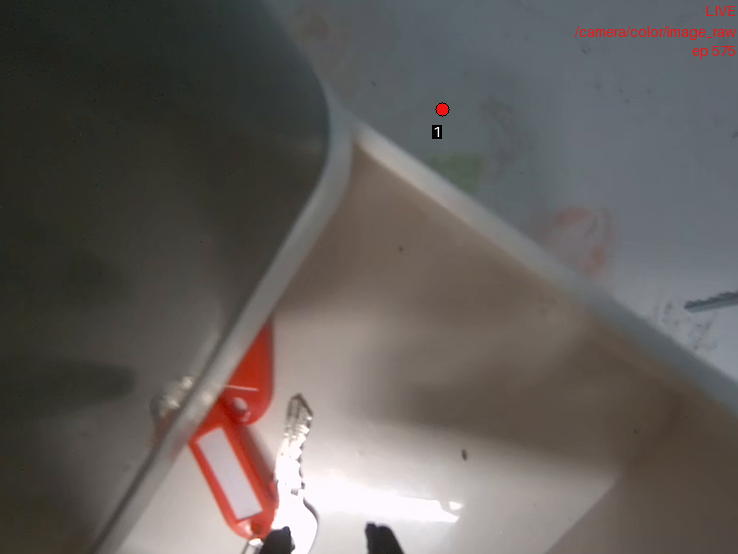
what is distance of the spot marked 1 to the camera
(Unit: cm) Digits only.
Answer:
19.7
